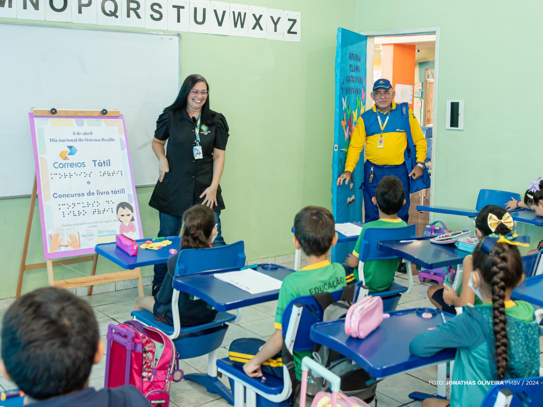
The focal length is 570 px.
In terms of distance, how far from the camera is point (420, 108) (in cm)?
1437

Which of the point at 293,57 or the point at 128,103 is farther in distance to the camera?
the point at 293,57

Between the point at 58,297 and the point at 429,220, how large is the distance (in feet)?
19.0

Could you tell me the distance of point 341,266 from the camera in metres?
2.27

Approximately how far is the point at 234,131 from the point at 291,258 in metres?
1.45

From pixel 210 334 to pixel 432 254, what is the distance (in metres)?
1.23

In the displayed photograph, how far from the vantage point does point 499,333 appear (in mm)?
1744

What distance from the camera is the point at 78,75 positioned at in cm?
423

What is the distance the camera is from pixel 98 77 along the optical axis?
432cm

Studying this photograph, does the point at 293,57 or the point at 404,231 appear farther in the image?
the point at 293,57

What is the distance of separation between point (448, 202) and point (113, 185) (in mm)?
3094

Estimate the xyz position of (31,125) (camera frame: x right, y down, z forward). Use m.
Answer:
(-1.63, -0.53, 3.88)

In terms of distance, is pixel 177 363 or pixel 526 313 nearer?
pixel 526 313

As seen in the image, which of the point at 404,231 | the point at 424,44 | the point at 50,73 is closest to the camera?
the point at 404,231

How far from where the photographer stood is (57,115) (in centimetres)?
400

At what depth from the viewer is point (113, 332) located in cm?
246

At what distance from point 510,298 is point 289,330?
871 mm

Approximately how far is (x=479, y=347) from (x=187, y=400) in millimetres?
1632

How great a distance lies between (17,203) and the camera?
413 centimetres

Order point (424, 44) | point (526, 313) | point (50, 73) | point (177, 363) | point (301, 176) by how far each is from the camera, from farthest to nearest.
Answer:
point (424, 44) > point (301, 176) > point (50, 73) > point (177, 363) > point (526, 313)

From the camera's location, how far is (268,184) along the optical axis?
5473mm

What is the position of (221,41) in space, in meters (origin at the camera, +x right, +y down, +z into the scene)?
(-0.44, -1.42, 4.97)

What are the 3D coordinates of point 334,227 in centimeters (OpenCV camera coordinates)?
(25, 9, 226)
